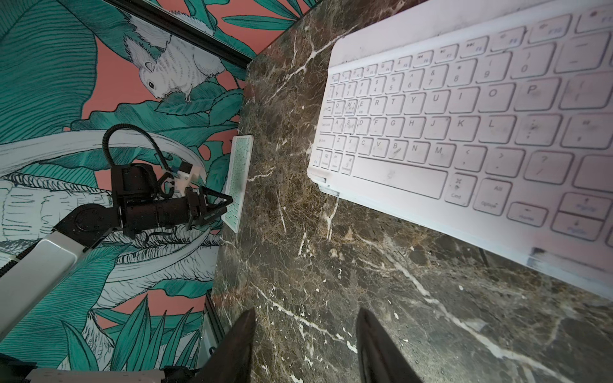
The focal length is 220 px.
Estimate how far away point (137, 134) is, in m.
0.567
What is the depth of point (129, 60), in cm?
53.9
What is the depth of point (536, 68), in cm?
11.4
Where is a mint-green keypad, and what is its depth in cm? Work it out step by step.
Location: (241, 172)
Endpoints: (228, 225), (243, 135)
Apparent size = sqrt((243 - 228)^2 + (225 - 135)^2) = 91 px
Actual size ≈ 24.2 cm
Depth = focal length * actual size / apparent size = 220 * 24.2 / 91 = 58.5 cm
